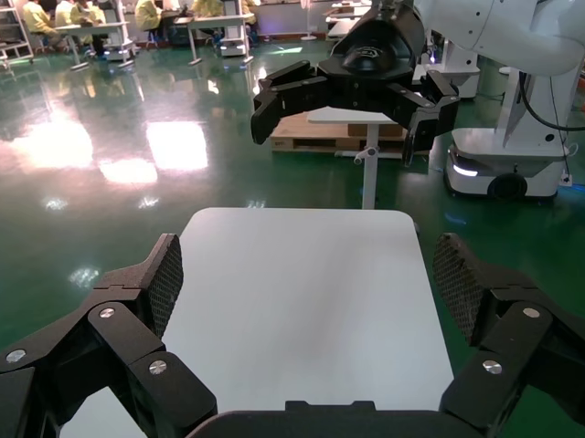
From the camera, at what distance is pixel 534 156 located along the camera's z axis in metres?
1.94

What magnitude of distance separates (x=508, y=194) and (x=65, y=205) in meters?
2.41

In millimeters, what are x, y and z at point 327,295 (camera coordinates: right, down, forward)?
(66, 145, 758)

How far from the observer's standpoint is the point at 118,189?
2388 millimetres

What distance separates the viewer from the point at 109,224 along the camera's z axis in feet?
6.79

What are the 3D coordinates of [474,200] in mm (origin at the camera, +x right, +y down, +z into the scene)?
(933, -96, 2075)

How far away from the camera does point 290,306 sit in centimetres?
72.7

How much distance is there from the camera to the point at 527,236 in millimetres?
1800

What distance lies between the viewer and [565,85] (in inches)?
71.73

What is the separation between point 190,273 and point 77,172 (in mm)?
2193

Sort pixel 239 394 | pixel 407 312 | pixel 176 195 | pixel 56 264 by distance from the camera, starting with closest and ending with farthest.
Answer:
pixel 239 394 → pixel 407 312 → pixel 56 264 → pixel 176 195

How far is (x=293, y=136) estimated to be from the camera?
109.84 inches

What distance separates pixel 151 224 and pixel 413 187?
1.43m

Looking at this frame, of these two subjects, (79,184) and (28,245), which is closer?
(28,245)

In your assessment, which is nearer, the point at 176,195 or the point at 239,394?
the point at 239,394

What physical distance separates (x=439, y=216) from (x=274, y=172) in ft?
3.64

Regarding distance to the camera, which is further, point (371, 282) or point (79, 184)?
point (79, 184)

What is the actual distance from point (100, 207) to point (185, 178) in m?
0.55

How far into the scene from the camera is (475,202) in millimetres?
2063

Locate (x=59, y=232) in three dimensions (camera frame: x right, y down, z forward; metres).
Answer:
(-1.201, 0.068, 1.993)

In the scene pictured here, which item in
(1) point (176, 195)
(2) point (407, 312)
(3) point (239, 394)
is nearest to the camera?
(3) point (239, 394)

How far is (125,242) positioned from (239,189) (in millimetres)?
766

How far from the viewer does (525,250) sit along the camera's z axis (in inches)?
67.52
